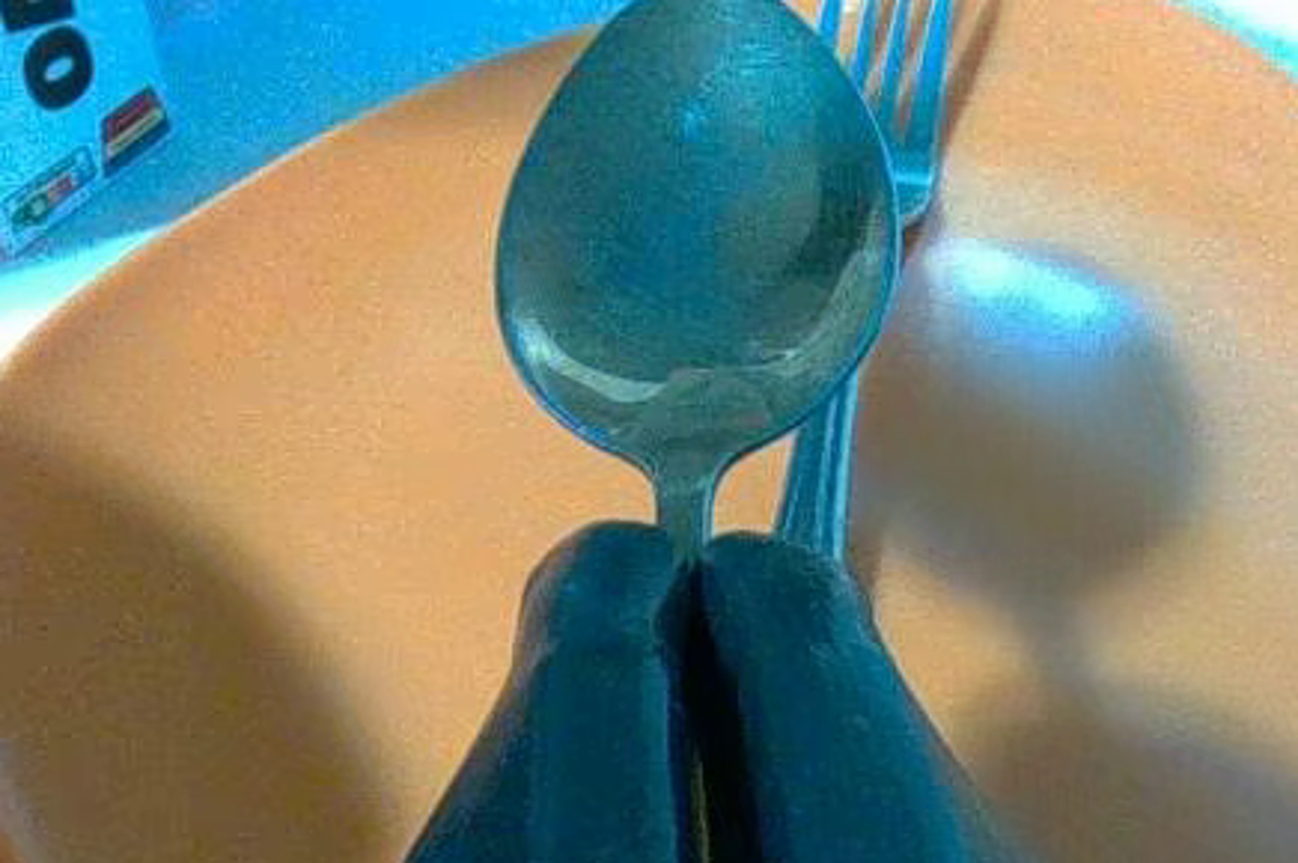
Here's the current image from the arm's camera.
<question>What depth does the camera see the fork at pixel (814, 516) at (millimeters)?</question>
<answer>163 millimeters.</answer>
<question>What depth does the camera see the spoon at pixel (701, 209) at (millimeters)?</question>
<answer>129 millimeters.</answer>
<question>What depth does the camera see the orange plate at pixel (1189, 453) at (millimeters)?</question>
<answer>171 millimeters.</answer>
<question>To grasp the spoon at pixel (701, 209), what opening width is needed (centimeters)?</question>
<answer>4.4 centimeters.</answer>
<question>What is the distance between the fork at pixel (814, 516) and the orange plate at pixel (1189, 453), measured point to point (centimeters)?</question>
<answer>5.6 centimeters.</answer>
